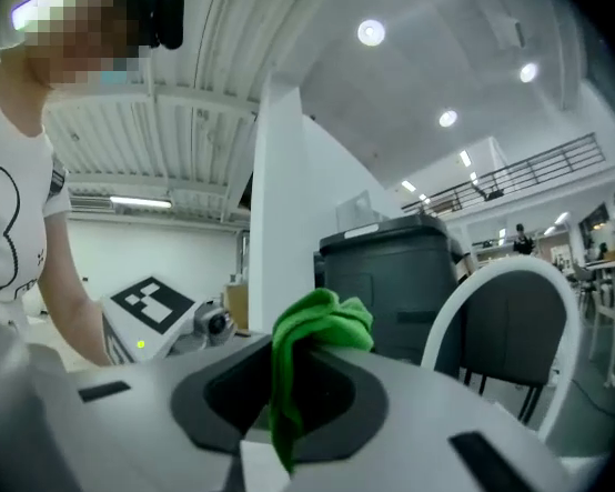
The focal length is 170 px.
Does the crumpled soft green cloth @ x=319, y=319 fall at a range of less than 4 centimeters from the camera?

No

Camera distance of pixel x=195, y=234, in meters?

Pixel x=195, y=234 sits about 3.522 meters away.

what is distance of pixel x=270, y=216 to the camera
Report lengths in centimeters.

Somewhere near 68.4 centimeters.

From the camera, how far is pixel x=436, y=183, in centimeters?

Maybe 449.4 centimeters.

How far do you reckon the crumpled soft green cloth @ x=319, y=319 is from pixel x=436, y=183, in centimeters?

roughly 627.9 centimeters

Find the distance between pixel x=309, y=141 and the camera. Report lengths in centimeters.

Its depth is about 228.6 centimeters.

